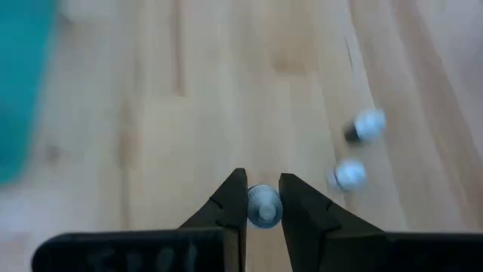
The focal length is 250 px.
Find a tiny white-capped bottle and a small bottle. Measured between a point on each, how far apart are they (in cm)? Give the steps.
Tiny white-capped bottle: at (366, 128), depth ≈ 18.9 cm
Small bottle: at (266, 208), depth ≈ 8.9 cm
Offset in the image plane ≈ 9.3 cm
Depth offset = 18.9 − 8.9 = 10.0 cm
Straight-line distance = √(offset in the image plane² + depth offset²) = √(9.3² + 10.0²) = 13.7 cm
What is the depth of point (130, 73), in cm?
24.0
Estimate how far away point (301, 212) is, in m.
0.07
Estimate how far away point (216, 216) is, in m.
0.07
